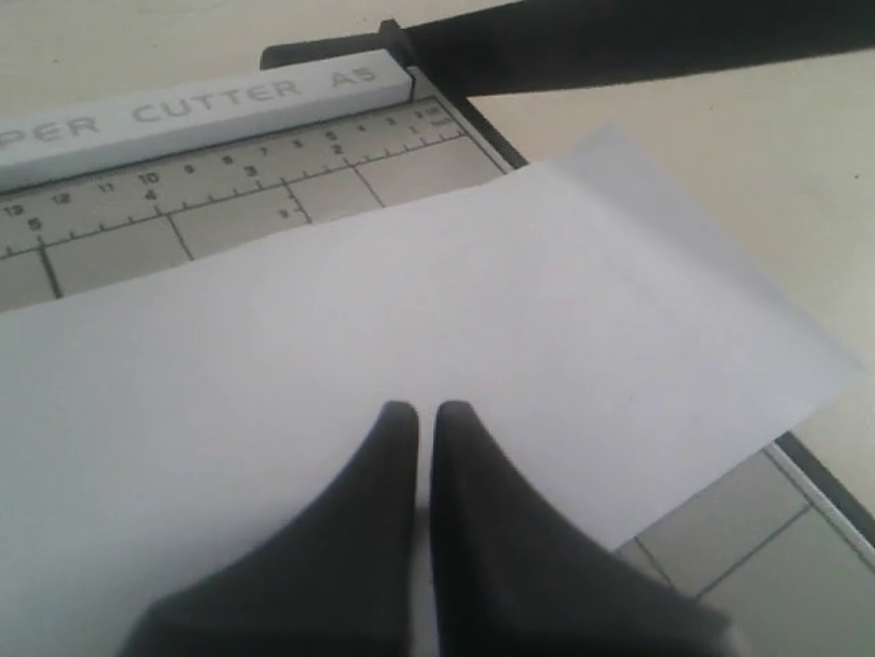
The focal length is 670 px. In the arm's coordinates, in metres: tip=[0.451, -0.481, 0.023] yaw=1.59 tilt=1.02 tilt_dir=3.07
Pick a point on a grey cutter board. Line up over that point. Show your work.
Grey cutter board: at (760, 546)
Spot straight below the gripper: (429, 515)
Offset right in the image ≈ 0.070 m
Offset up in the image ≈ -0.002 m
Image right, in the arm's axes = (cos(yaw), sin(yaw)) = (cos(1.59), sin(1.59)) = (-0.019, 1.000)
Image up, in the arm's axes = (-sin(yaw), cos(yaw)) = (-1.000, -0.019)
Move = offset right * image right + offset up * image up = 0.070 * (-0.019, 1.000) + (-0.002) * (-1.000, -0.019) = (0.001, 0.070) m
New position = tip + move = (0.451, -0.481) + (0.001, 0.070) = (0.452, -0.411) m
Length of the move = sqrt(0.001^2 + 0.070^2) = 0.070 m
Lined up before moving (within 0.02 m)? 0.070 >= 0.02, so no
